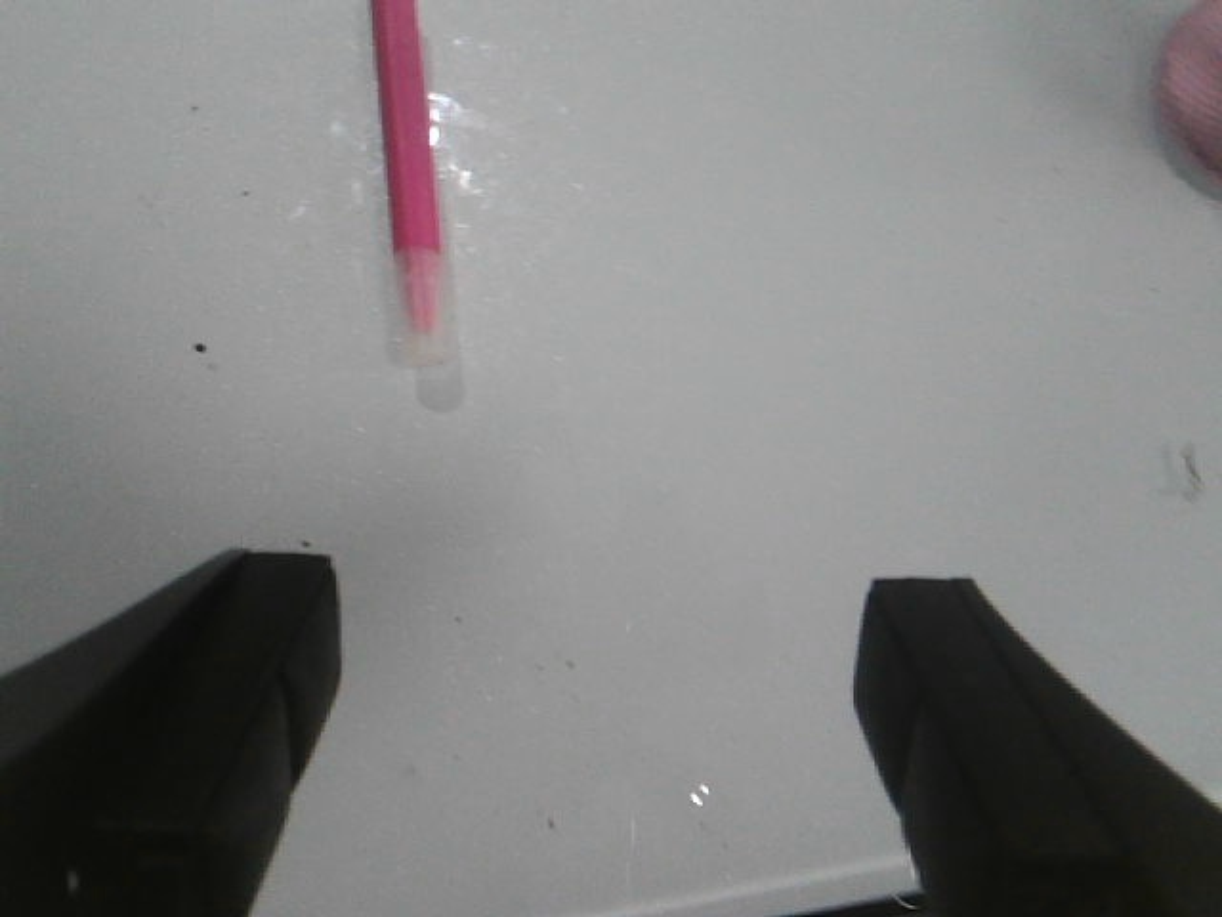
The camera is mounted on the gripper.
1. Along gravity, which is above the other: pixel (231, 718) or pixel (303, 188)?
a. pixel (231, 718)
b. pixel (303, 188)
a.
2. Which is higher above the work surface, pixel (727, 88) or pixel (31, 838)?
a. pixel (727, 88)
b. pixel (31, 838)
b.
